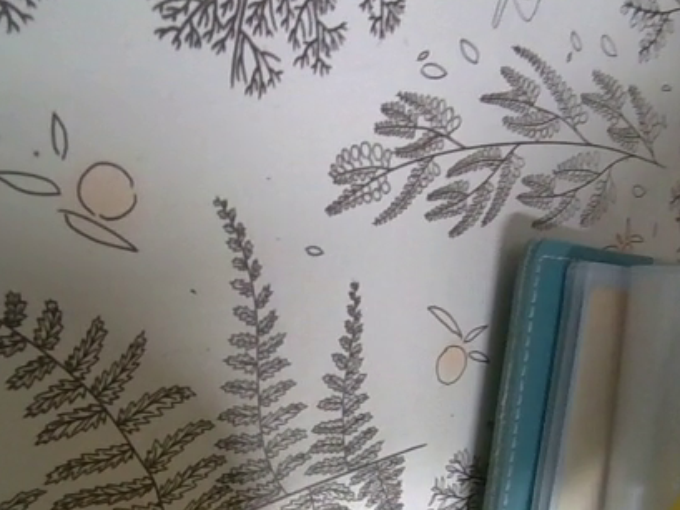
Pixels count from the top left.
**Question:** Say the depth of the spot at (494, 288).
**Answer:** 13.2 centimetres.

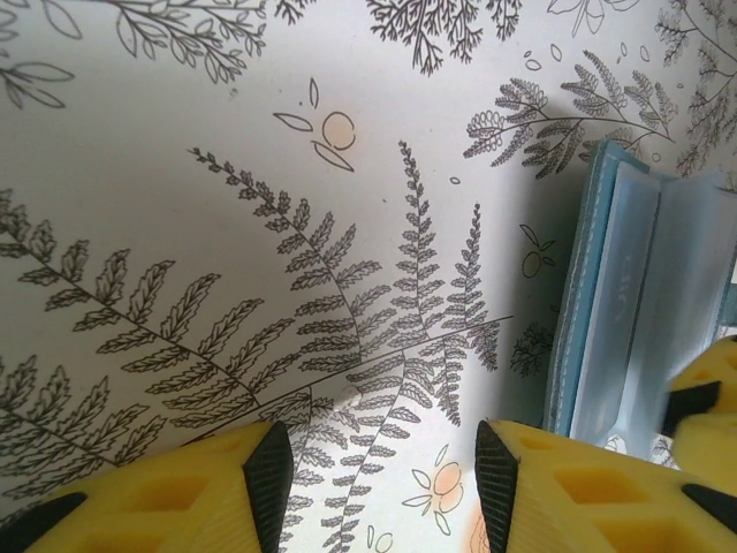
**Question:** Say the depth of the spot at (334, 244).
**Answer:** 9.3 centimetres.

